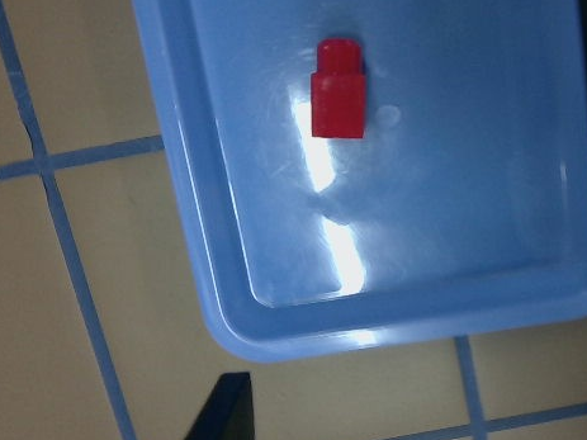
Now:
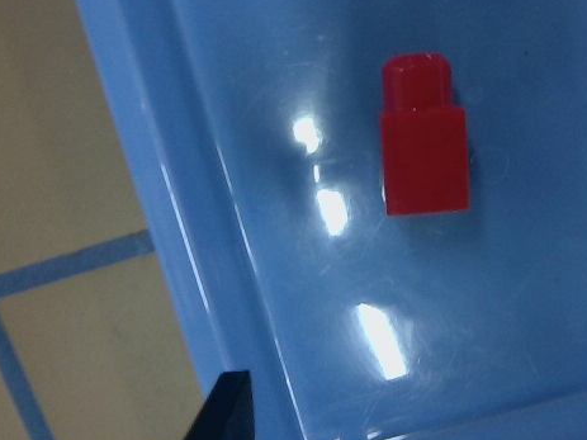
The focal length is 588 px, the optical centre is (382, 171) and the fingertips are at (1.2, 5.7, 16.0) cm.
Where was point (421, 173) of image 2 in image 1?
[334, 112]
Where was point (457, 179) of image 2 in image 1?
[356, 120]
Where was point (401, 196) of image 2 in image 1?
[320, 125]
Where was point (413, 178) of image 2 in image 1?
[329, 115]
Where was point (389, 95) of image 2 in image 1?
[320, 63]
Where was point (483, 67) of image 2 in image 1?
[388, 53]
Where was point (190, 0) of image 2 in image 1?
out of view
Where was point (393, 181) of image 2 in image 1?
[316, 116]
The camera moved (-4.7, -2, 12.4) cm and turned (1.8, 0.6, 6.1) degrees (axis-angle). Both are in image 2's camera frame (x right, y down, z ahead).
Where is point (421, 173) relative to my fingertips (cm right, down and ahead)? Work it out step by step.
In image 1: (334, 112)
Lens distortion: small
Without the rotation = (334, 112) rotated by (-1.8, -0.6, -6.1) degrees = (323, 136)
Parallax in x = 323 - 421 = -98 px
Pixels from centre = 323 - 382 = -59 px
Depth = (focal length × move right - pixels from centre × move ahead) / parallax = (588 × (-4.7) - (-59) × 12.4) / (-98) = (-2763.6 - (-731.6)) / (-98) = -2032 / (-98) = 20.7 cm
Right of the camera = (x - centre x) × depth / focal length = (421 - 382) × 20.7 / 588 = 1.4 cm
Down from the camera = (y - centre y) × depth / focal length = (173 - 171) × 20.7 / 588 = 0.1 cm
From the fingertips = (right, down, depth) - fingertips = (1.4, 0.1, 20.7) - (1.2, 5.7, 16.0) = (0.2, -5.6, 4.7) cm
Is that point where the fingertips would close? no
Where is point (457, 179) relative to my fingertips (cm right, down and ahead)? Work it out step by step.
In image 1: (356, 120)
Lens distortion: small
Without the rotation = (356, 120) rotated by (-1.8, -0.6, -6.1) degrees = (346, 142)
Parallax in x = 346 - 457 = -111 px
Pixels from centre = 346 - 382 = -36 px
Depth = (focal length × move right - pixels from centre × move ahead) / parallax = (588 × (-4.7) - (-36) × 12.4) / (-111) = (-2763.6 - (-446.4)) / (-111) = -2317.2 / (-111) = 20.9 cm
Right of the camera = (x - centre x) × depth / focal length = (457 - 382) × 20.9 / 588 = 2.7 cm
Down from the camera = (y - centre y) × depth / focal length = (179 - 171) × 20.9 / 588 = 0.3 cm
From the fingertips = (right, down, depth) - fingertips = (2.7, 0.3, 20.9) - (1.2, 5.7, 16.0) = (1.5, -5.4, 4.9) cm
Is that point where the fingertips would close? no
